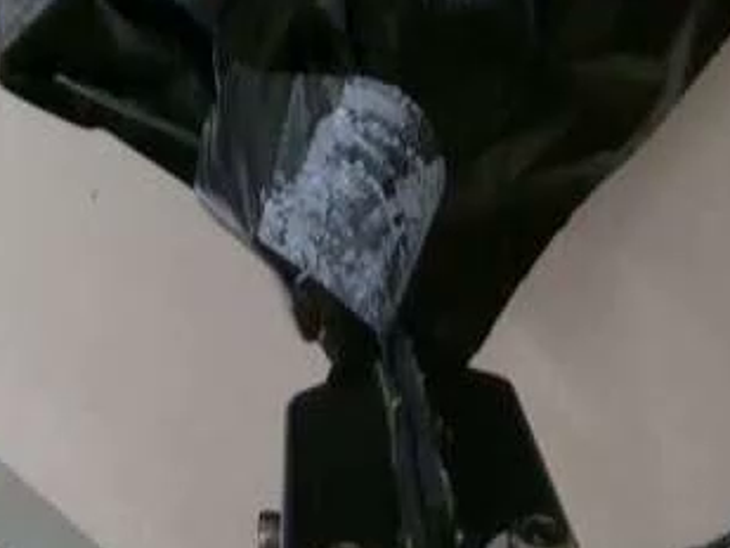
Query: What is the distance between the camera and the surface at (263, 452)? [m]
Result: Estimated at 0.601m.
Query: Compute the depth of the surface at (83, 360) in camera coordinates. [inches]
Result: Close to 23.6in.
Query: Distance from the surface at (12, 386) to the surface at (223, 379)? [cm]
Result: Around 20.1cm, point to point.
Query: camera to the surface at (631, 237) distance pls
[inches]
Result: 17.9in or so.
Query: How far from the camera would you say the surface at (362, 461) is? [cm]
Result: Close to 11.3cm.
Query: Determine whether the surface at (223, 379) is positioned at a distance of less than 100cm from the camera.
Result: yes
